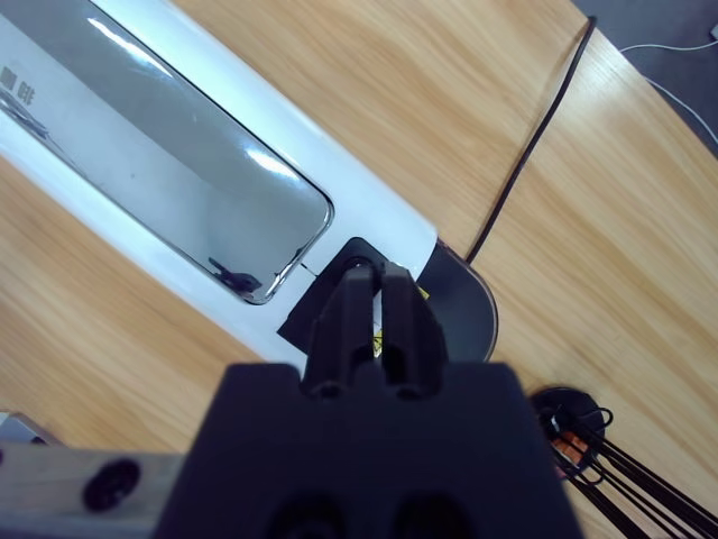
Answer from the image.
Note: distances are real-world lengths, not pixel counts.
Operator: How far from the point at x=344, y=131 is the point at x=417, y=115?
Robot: About 7.5cm apart.
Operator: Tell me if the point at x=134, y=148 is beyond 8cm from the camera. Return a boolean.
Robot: true
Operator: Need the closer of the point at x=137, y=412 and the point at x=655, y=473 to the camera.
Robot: The point at x=137, y=412 is closest.
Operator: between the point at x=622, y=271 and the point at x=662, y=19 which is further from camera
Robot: The farther one is the point at x=662, y=19.
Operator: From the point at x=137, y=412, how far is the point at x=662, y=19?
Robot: roughly 181.6cm
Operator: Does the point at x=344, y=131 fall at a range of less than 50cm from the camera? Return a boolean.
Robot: true
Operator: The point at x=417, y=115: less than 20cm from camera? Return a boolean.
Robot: false
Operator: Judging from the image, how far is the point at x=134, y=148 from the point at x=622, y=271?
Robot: I'd say 43.8cm.
